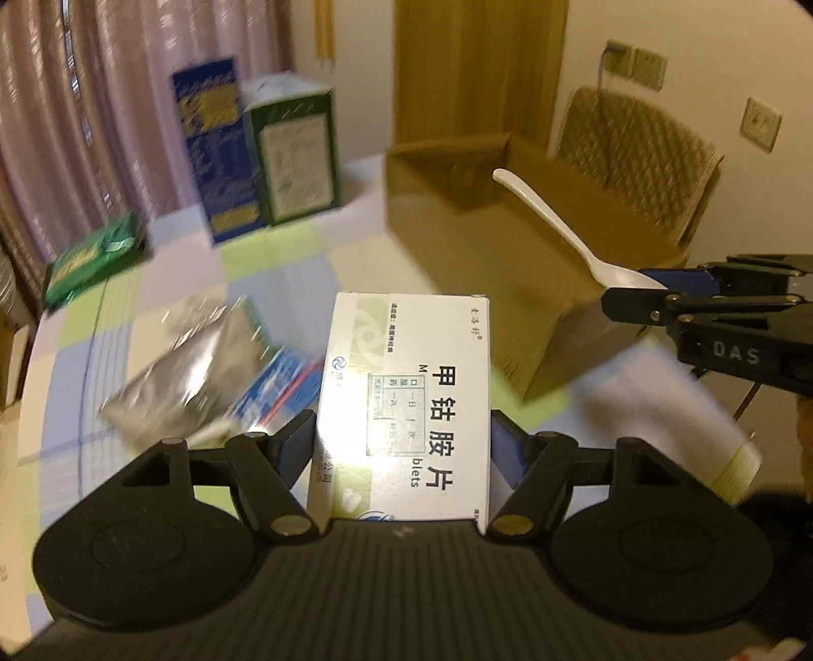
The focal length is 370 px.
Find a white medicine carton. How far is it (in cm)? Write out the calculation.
Pixel: (407, 402)
Opposite edges: (318, 410), (489, 415)
Span in the image = √((489 - 318)² + (415 - 410)²) = 171 px
True span ≈ 6.2 cm
Distance from the camera = focal length · true span / span in the image = 370 · 6.2 / 171 = 13.4 cm
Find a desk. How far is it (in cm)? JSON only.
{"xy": [168, 285], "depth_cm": 46.6}
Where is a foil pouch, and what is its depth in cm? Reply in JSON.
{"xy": [178, 361], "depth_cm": 29.7}
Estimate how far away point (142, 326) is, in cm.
40.9
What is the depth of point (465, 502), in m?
0.115
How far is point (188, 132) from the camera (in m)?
0.397
